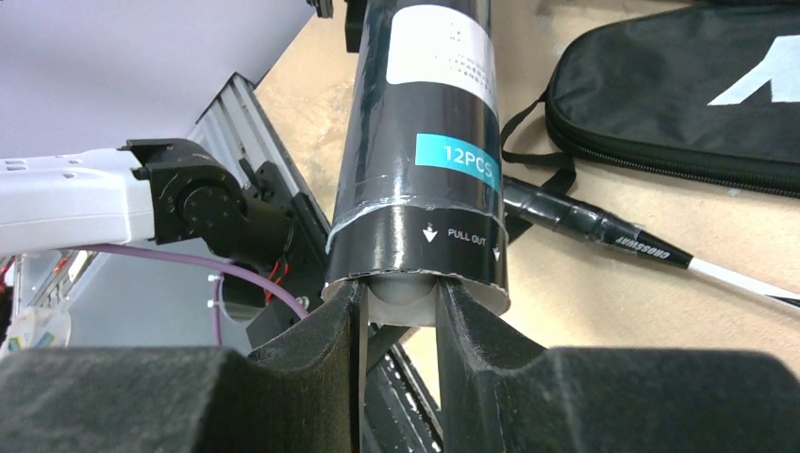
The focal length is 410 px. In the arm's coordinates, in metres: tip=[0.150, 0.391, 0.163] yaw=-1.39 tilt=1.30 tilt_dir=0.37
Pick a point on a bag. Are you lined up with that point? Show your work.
Bag: at (671, 98)
Where the gripper would land, going straight down: (403, 274)
Gap right in the picture ≈ 0.103 m
Gap up in the picture ≈ 0.125 m
Picture right, in the arm's axes = (cos(yaw), sin(yaw)) = (cos(-1.39), sin(-1.39)) = (0.180, -0.984)
Picture up, in the arm's axes = (-sin(yaw), cos(yaw)) = (0.984, 0.180)
Move = gap right × picture right + gap up × picture up = 0.103 × (0.180, -0.984) + 0.125 × (0.984, 0.180) = (0.142, -0.079) m
Goal = tip + move = (0.150, 0.391) + (0.142, -0.079) = (0.292, 0.312) m
Distance to move = √(0.142² + (-0.079)²) = 0.162 m
Lined up (within 0.02 m)? 0.162 ≥ 0.02, so no
